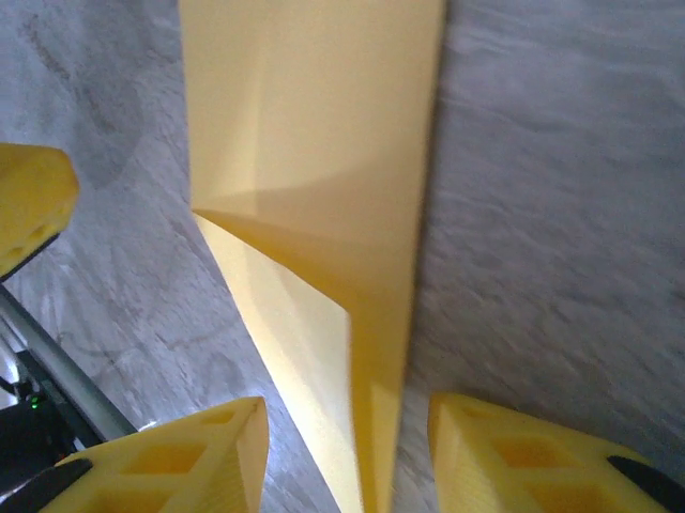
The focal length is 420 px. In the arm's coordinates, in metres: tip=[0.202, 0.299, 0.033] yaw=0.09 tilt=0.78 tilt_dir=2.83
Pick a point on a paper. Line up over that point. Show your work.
Paper: pixel (310, 93)
Spot straight below the gripper: (392, 388)
Offset right in the picture ≈ -0.024 m
Offset up in the picture ≈ 0.074 m
Picture right, in the arm's axes = (cos(yaw), sin(yaw)) = (cos(0.09), sin(0.09)) = (0.996, 0.090)
Picture up, in the arm's axes = (-sin(yaw), cos(yaw)) = (-0.090, 0.996)
Move = offset right × picture right + offset up × picture up = -0.024 × (0.996, 0.090) + 0.074 × (-0.090, 0.996) = (-0.031, 0.072) m
Goal = tip + move = (0.202, 0.299) + (-0.031, 0.072) = (0.171, 0.371) m
Distance to move = √((-0.031)² + 0.072²) = 0.078 m
Lined up already (within 0.02 m)? 0.078 ≥ 0.02, so no
